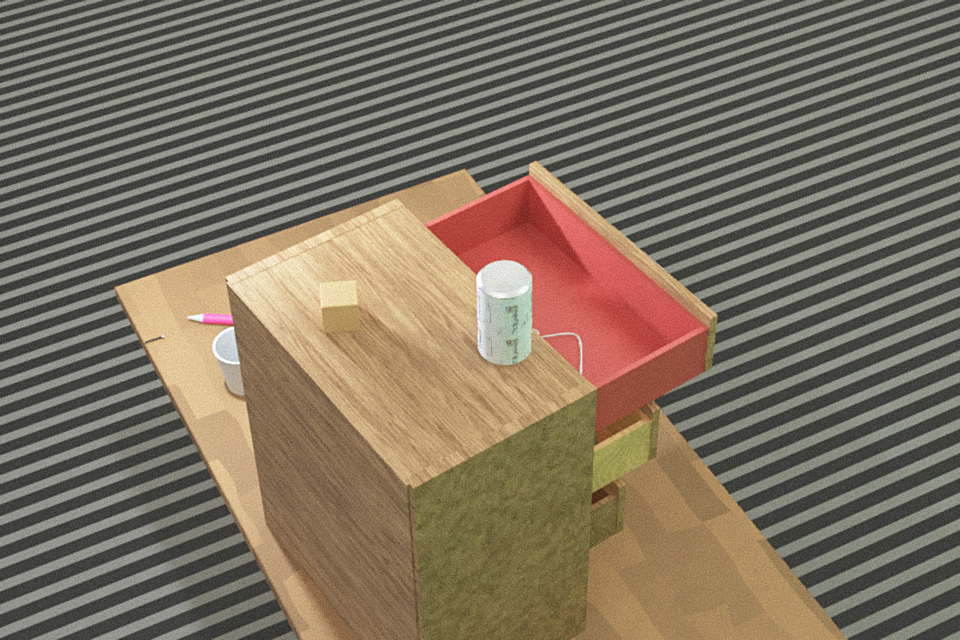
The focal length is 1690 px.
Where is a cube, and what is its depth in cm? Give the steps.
Position in the image: (339, 306)
Opposite edges: (337, 282), (341, 331)
Size in the image = √((341 - 337)² + (331 - 282)²) = 49 px
Real size ≈ 6.1 cm
Depth = focal length · real size / size in the image = 1690 · 6.1 / 49 = 210.4 cm
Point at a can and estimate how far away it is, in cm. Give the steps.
Position in the image: (504, 312)
Opposite edges: (504, 261), (504, 365)
Size in the image = 365 - 261 = 104 px
Real size ≈ 13.2 cm
Depth = focal length · real size / size in the image = 1690 · 13.2 / 104 = 214.5 cm
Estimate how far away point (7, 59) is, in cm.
461.3
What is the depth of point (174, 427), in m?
3.632
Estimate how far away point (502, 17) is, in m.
4.720
